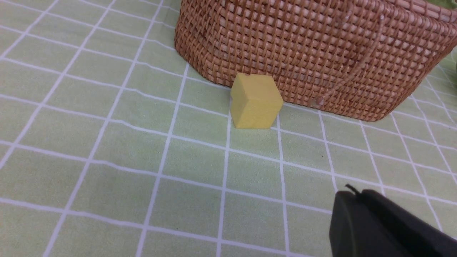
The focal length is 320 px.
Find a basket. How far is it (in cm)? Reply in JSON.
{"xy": [321, 53], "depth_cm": 27.7}
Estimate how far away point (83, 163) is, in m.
0.204
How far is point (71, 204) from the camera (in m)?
0.184
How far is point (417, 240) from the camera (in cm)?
8.7
